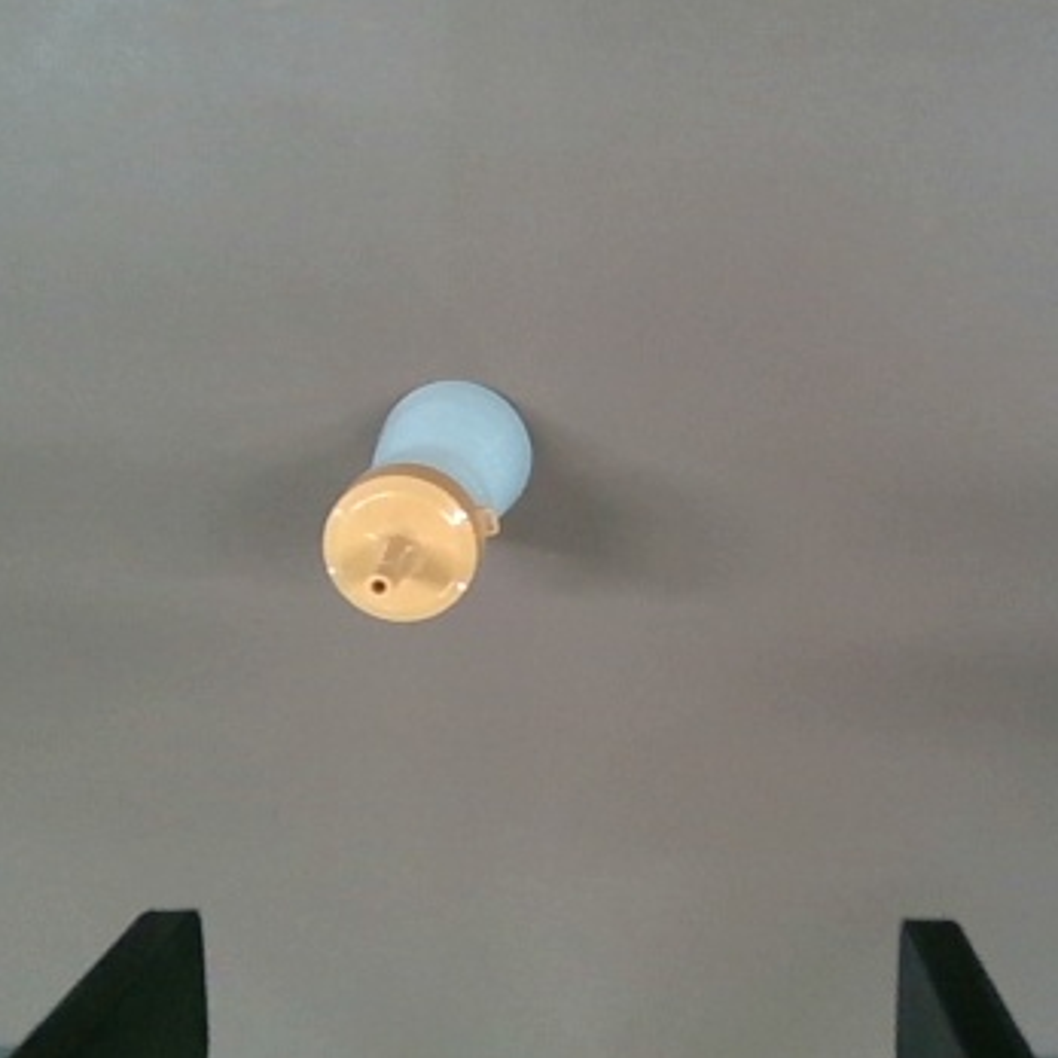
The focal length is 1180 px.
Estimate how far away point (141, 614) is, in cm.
58.2
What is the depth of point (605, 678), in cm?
58.6
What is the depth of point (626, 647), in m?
0.581
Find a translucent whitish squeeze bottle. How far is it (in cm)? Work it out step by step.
Position in the image: (410, 525)
Endpoints: (372, 469), (489, 535)
Size in the image = √((489 - 372)² + (535 - 469)²) = 134 px
Real size ≈ 4.6 cm
Depth = focal length · real size / size in the image = 1180 · 4.6 / 134 = 40.5 cm
